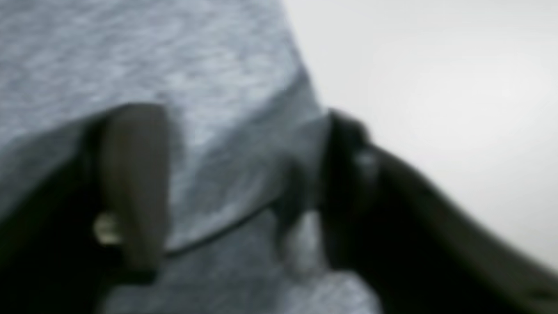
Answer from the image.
camera depth of the point at (256, 134) (millimetres) = 102
farther from lens, the point at (236, 12) or the point at (556, 296) = point at (236, 12)
Euclidean distance the point at (266, 122) to the point at (236, 12) (millimetres) = 36
camera range to the point at (298, 276) (millimetres) = 104
the point at (217, 20) depth estimate (millimetres) = 111
the point at (266, 122) z-depth (millimetres) = 102
measured depth of the point at (172, 270) (millimetres) = 101
